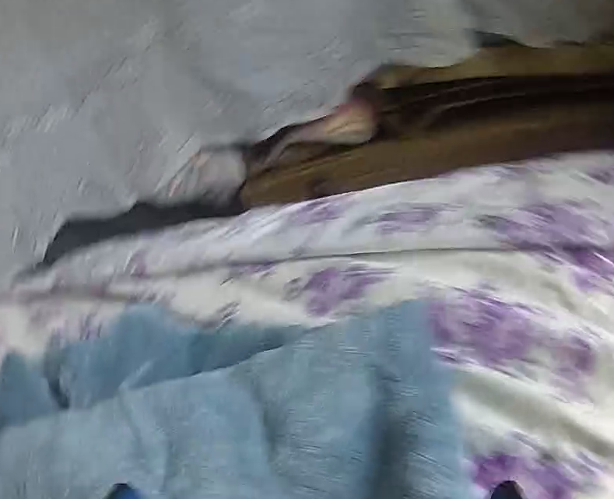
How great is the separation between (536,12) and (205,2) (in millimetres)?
378

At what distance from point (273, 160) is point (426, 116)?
0.627 feet

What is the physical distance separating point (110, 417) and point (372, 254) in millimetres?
188

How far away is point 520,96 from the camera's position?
53.5 cm

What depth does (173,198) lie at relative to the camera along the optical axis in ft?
1.995

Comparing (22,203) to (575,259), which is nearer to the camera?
(575,259)

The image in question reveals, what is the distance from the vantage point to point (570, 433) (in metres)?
0.162

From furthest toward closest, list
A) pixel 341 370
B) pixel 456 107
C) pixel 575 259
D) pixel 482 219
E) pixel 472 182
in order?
pixel 456 107 → pixel 472 182 → pixel 482 219 → pixel 575 259 → pixel 341 370

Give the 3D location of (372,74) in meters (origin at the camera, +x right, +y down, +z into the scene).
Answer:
(0.072, -0.204, 0.525)

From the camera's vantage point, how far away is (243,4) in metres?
0.498

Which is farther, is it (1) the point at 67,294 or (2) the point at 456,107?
(2) the point at 456,107

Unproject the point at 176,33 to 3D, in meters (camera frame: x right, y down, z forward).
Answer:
(-0.153, -0.265, 0.521)

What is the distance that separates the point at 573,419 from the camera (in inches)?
6.63

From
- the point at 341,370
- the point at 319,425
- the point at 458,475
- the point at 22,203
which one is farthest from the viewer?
the point at 22,203

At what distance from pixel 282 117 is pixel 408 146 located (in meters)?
0.149

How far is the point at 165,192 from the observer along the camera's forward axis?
60.5cm

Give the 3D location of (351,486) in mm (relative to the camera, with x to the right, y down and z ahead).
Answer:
(15, 81, 151)

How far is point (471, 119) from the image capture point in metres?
0.545

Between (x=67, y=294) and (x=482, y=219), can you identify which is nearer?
(x=482, y=219)

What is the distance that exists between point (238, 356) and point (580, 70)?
1.788 ft

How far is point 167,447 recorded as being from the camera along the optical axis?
0.192 m

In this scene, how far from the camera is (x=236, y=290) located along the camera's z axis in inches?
13.21

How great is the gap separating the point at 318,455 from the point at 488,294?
13.9 cm
